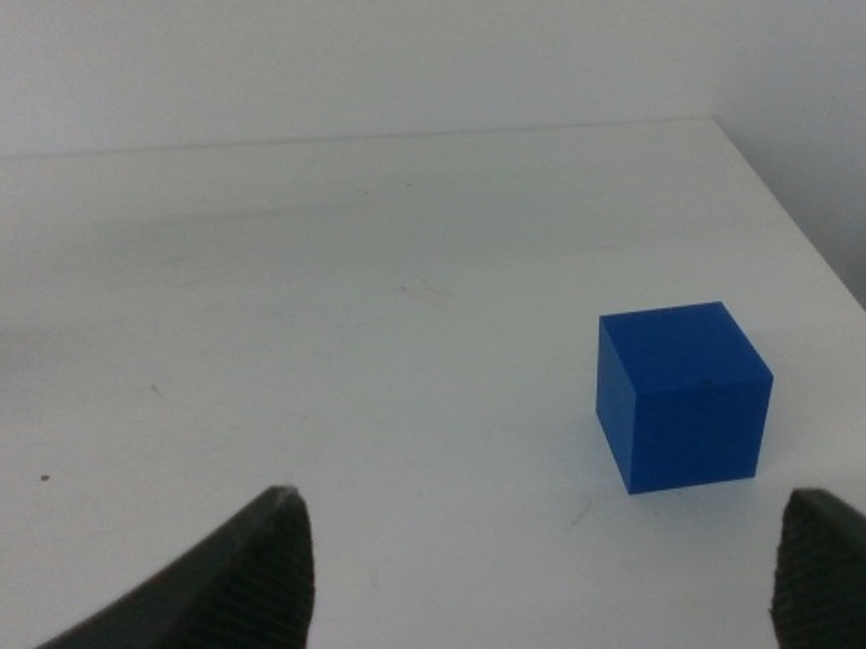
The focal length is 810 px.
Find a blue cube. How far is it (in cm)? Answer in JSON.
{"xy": [681, 393], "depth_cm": 28.7}
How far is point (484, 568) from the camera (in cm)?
28.7
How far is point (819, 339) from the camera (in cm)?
39.4
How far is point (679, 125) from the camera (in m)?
0.632
